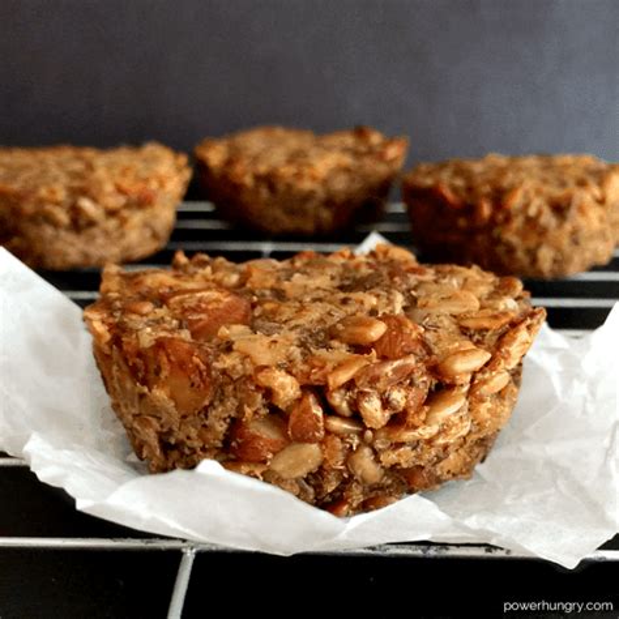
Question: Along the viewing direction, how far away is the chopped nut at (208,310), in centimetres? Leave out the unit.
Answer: 27.9

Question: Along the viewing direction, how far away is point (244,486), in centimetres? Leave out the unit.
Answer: 25.3

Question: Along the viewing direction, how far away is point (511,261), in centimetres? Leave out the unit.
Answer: 38.5

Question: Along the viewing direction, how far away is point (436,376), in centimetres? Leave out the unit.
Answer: 27.0

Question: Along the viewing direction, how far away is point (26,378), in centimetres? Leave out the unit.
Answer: 30.6

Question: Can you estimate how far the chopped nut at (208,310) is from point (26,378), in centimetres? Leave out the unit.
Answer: 4.5

